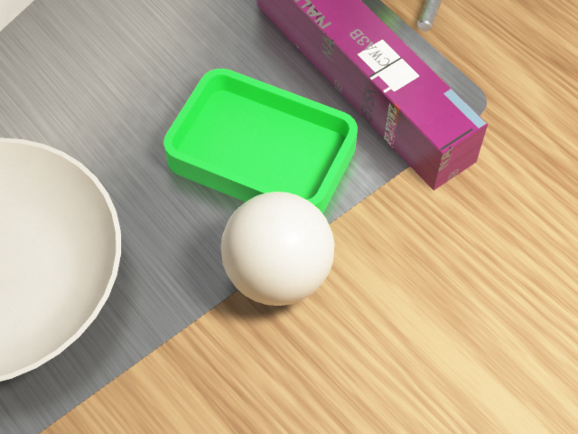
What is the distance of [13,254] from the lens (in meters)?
0.619

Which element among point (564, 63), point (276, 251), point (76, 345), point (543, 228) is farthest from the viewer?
point (564, 63)

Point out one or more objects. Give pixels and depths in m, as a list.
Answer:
- ball (277, 249): 0.554 m

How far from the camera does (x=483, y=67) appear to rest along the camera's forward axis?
0.699 metres

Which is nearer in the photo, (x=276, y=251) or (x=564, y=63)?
(x=276, y=251)

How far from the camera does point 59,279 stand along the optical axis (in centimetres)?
61.0

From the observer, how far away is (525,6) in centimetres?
72.7

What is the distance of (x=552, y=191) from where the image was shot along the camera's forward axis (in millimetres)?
649

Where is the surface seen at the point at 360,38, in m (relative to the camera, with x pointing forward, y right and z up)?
(0.654, 0.047, 0.117)

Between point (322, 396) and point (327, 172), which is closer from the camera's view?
point (322, 396)

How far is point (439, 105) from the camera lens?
0.627m

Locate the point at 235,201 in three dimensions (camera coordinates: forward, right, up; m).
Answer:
(0.643, -0.035, 0.010)

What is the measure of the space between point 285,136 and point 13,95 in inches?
7.48

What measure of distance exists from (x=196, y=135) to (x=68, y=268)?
12.4 cm

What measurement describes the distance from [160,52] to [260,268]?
219mm

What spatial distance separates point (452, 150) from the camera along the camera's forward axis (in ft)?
2.021

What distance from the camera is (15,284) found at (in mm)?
608

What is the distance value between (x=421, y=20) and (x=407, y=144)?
0.376ft
